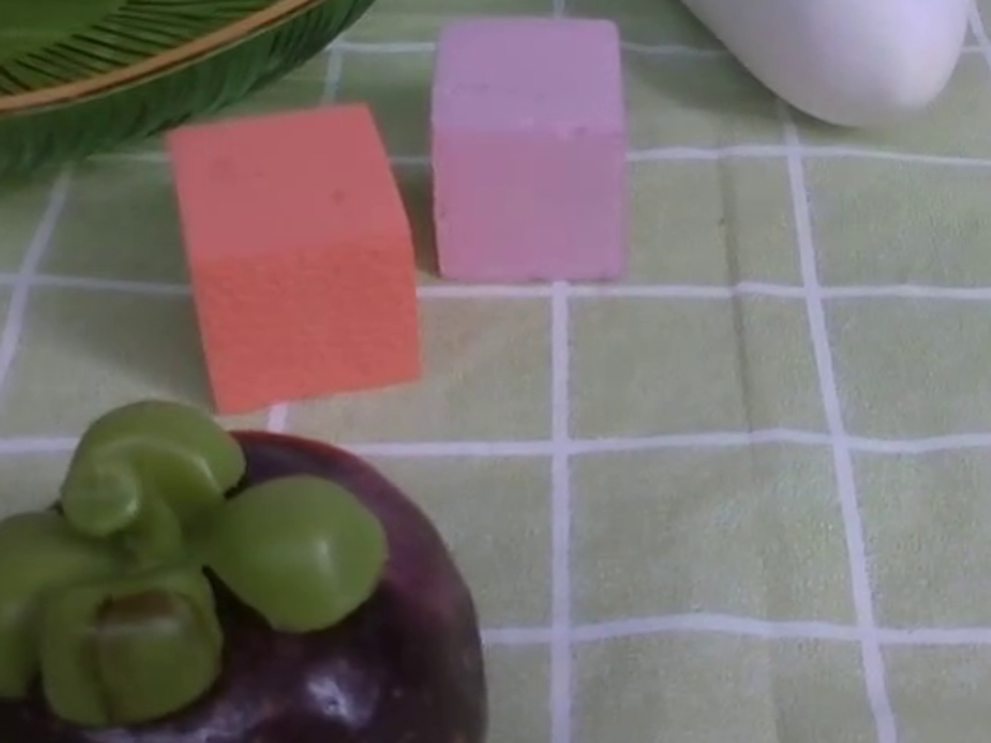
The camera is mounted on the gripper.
If a second camera were placed far out along the first camera's view direction, facing back at it, which object would it see as more distant, the matte pink-red cube @ (529, 71) or the mangosteen @ (215, 691)?
Answer:
the mangosteen
Which direction, as seen by the camera, would carry the mangosteen @ (215, 691) away from the matte pink-red cube @ (529, 71) rather than toward it: left or right?
Answer:
left
Suppose the robot spins its wrist half a turn around the camera's viewing axis. Would the mangosteen @ (215, 691) then appear left or right of the matte pink-red cube @ (529, 71)?
Answer:
right
Considering only the mangosteen @ (215, 691) and the matte pink-red cube @ (529, 71), is the matte pink-red cube @ (529, 71) in the background or the foreground?
Answer:
the background
